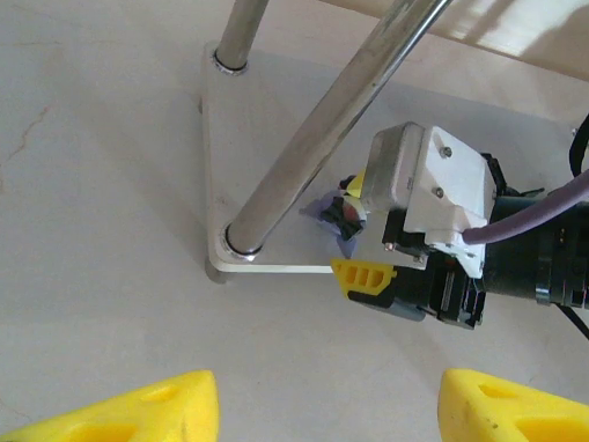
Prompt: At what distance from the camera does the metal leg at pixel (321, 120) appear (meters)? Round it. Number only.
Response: 0.20

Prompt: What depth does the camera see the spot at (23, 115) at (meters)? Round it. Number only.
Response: 0.36

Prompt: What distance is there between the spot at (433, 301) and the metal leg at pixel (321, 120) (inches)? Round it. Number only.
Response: 5

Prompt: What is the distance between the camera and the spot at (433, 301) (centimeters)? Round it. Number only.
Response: 25

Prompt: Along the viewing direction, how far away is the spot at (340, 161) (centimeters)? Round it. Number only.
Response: 38

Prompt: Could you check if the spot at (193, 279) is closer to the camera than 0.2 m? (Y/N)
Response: N

